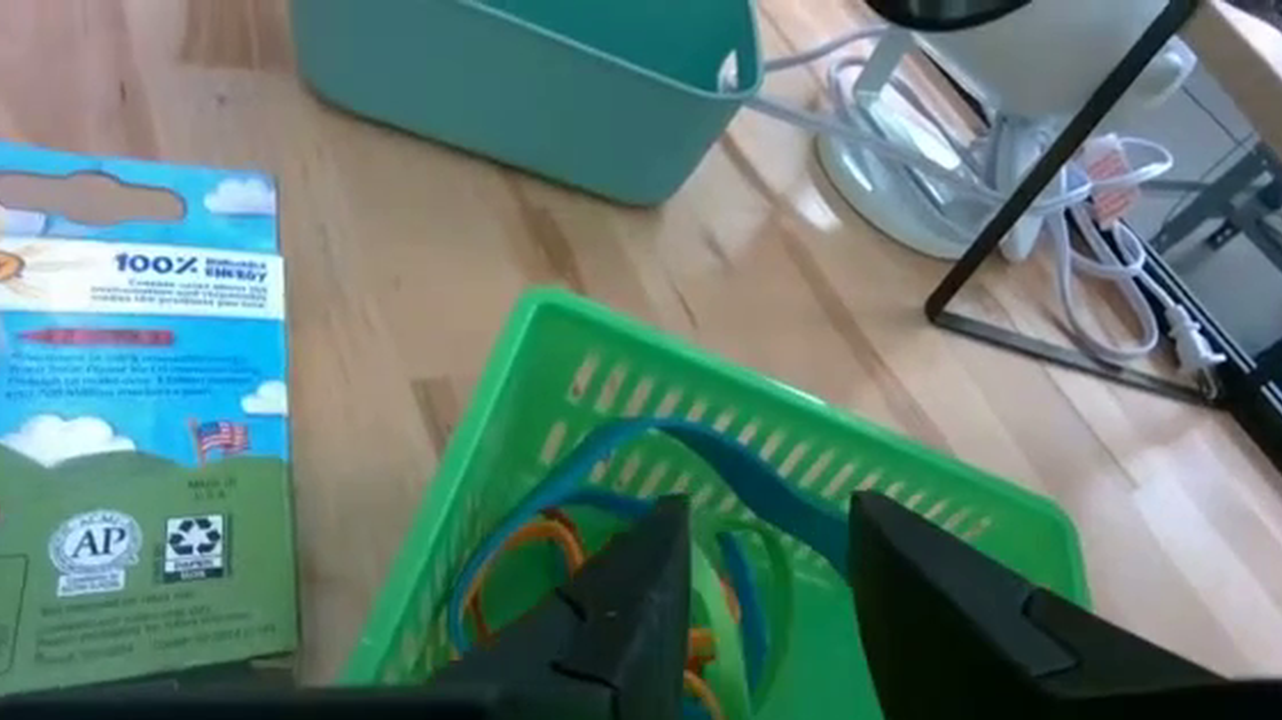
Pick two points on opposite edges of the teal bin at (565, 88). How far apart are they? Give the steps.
Actual size ≈ 13.6 cm
Opposite edges: (333, 103), (744, 103)
Apparent size = 744 − 333 = 411 px
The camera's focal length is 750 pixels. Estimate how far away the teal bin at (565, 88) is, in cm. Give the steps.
Depth = focal length × actual size / apparent size = 750 × 13.6 / 411 = 24.8 cm
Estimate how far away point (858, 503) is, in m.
0.104
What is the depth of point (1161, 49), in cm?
25.8
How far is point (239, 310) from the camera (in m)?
0.164
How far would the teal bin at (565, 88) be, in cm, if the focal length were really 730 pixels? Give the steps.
Depth = focal length × actual size / apparent size = 730 × 13.6 / 411 = 24.2 cm
